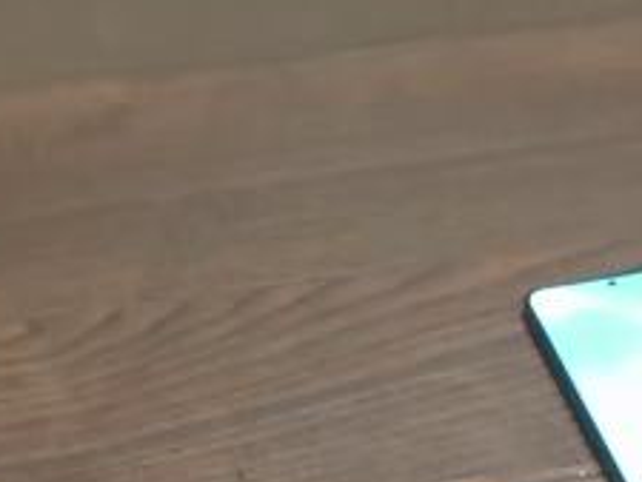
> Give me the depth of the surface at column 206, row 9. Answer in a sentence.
In camera coordinates, the surface at column 206, row 9 has a depth of 59.4 cm.
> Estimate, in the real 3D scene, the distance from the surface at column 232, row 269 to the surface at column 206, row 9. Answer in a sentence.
The real-world distance between the surface at column 232, row 269 and the surface at column 206, row 9 is approximately 24.2 cm.
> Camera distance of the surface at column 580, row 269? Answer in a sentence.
The camera is separated from the surface at column 580, row 269 by 39.8 cm.
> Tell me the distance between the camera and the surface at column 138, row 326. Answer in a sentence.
Along the camera's viewing axis, the surface at column 138, row 326 is 39.1 cm out.
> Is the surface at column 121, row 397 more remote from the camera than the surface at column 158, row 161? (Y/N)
N
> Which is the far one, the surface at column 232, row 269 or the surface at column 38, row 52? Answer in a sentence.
Between the surface at column 38, row 52 and the surface at column 232, row 269, the one that lies farther from the camera is the surface at column 38, row 52.
